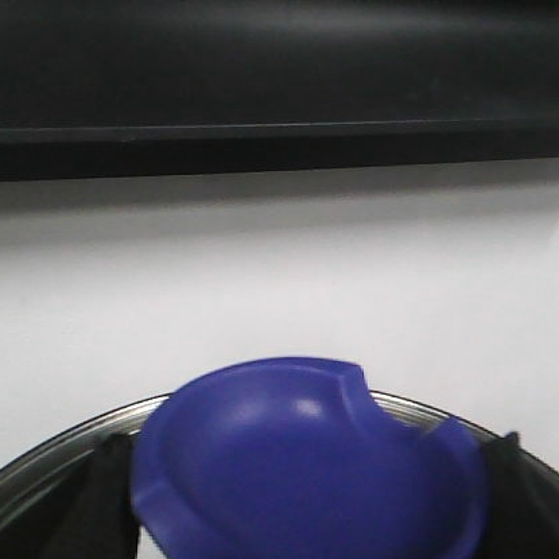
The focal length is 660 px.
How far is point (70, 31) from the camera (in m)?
0.303
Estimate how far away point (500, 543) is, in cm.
9.8
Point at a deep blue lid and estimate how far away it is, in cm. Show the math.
Pixel: (299, 504)
Opposite edges: (132, 490), (485, 490)
Size in pixels = 485 - 132 = 353 px
Actual size: about 5.5 cm
Depth = focal length * actual size / size in pixels = 660 * 5.5 / 353 = 10.3 cm
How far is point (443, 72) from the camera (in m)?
0.361
